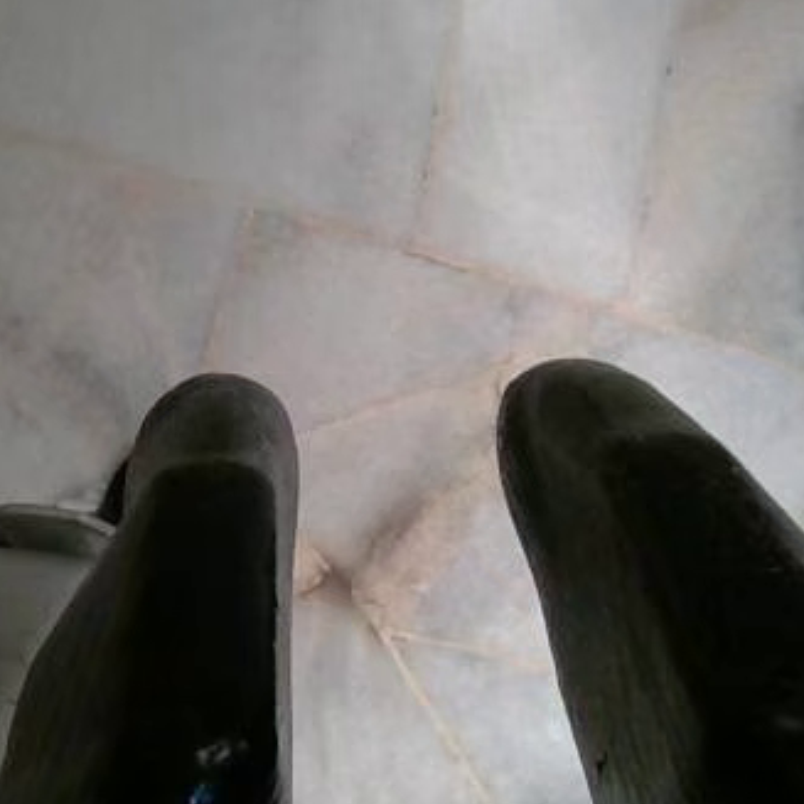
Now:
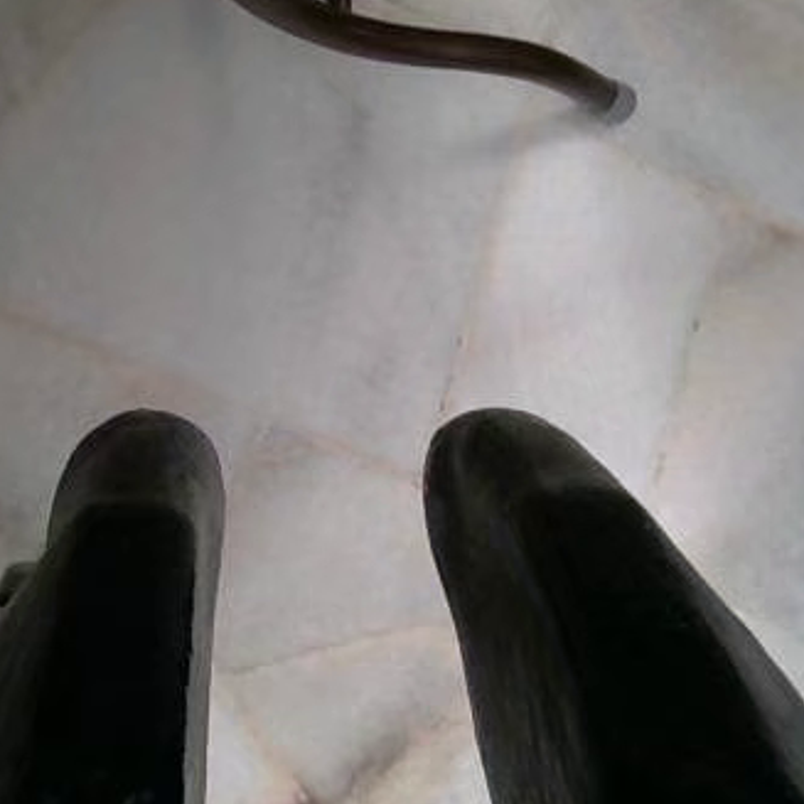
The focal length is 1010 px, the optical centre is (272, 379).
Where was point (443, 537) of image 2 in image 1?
on the gripper
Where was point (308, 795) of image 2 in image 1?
[330, 564]
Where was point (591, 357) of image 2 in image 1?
[567, 112]
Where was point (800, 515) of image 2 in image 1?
[787, 248]
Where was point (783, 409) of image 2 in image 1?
[762, 145]
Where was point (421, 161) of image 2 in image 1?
out of view
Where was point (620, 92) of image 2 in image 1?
out of view
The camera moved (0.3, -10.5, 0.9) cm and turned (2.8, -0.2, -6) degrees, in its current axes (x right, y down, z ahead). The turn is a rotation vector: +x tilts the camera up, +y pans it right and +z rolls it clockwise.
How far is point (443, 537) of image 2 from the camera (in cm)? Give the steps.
Same point in image 1: it moves with the camera, so can't triangulate
Estimated depth ≈ 9.7 cm
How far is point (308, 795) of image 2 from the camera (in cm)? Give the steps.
Same point in image 1: (330, 564)
Lens distortion: small
Corrected for the turn = (330, 564) rotated by (-2.8, 0.2, 6) degrees = (312, 621)
Parallax in y = 621 - 795 = -174 px
Pixels from centre = 621 - 379 = 242 px
Depth = (focal length × move down - pixels from centre × move ahead) / parallax = (1010 × (-10.5) - 242 × 0.9) / (-174) = (-10605 - 217.8) / (-174) = -10822.8 / (-174) = 62.2 cm
